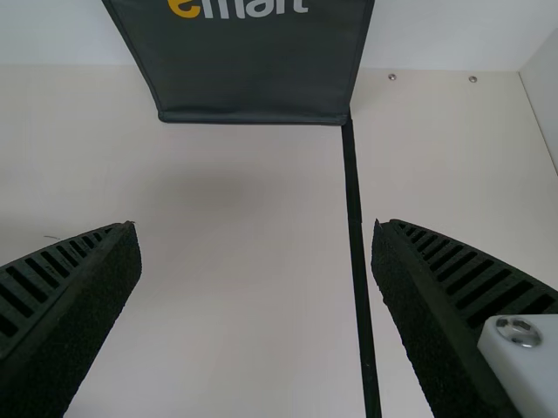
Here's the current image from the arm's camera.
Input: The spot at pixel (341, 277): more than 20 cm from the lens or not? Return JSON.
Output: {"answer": true}
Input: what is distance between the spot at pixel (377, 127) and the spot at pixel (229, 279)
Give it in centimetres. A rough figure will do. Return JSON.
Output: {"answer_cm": 32}
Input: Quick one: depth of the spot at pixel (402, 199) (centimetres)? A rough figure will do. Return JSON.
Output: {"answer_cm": 48}
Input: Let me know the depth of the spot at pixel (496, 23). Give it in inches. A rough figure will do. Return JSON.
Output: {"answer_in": 20}
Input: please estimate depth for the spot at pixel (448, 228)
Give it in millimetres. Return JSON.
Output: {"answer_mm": 463}
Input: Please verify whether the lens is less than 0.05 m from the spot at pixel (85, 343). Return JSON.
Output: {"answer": false}
